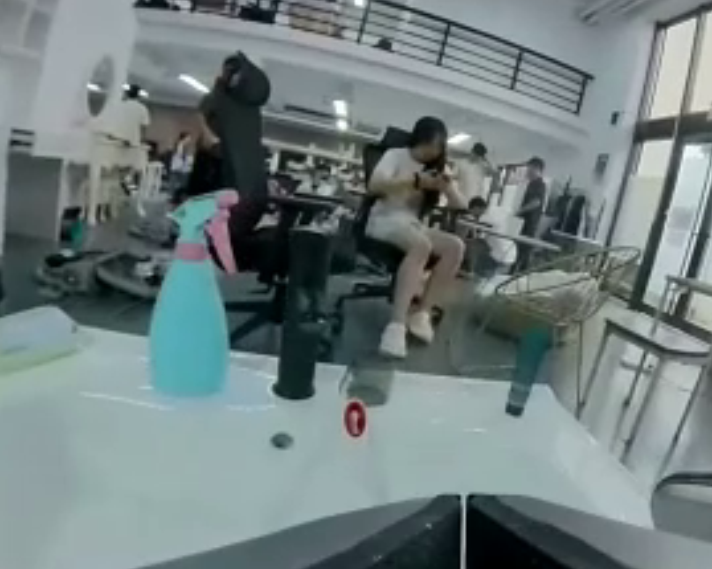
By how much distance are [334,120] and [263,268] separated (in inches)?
201.17

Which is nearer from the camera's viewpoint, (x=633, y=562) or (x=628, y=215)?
(x=633, y=562)

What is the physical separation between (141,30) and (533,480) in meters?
6.711

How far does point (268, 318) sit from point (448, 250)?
0.990 metres

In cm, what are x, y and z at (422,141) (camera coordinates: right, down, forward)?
(34.0, -79.0, 211.3)

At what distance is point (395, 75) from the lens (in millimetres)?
5470

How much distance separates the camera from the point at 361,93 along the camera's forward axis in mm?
5768

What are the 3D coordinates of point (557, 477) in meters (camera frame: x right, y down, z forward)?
(0.189, 0.192, 0.330)

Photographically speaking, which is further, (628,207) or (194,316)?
(628,207)

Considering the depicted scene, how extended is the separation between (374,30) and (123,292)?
536.3 cm

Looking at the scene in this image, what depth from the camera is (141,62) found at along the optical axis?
16.911 feet

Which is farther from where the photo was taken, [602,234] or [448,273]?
[602,234]

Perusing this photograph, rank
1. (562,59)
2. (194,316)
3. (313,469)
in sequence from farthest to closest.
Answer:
1. (562,59)
2. (194,316)
3. (313,469)

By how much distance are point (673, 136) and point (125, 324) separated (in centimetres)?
585.0

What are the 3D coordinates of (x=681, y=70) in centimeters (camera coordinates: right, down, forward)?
(415.5, -301.0, 382.7)

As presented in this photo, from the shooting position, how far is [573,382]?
1.835m

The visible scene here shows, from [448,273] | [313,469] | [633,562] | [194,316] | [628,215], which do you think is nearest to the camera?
[633,562]

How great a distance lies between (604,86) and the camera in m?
5.084

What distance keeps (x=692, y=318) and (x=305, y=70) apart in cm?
605.4

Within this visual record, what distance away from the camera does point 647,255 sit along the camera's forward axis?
4.163m

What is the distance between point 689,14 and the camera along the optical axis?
12.026 feet

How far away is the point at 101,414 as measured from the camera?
0.347 m

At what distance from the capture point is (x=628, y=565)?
0.165ft
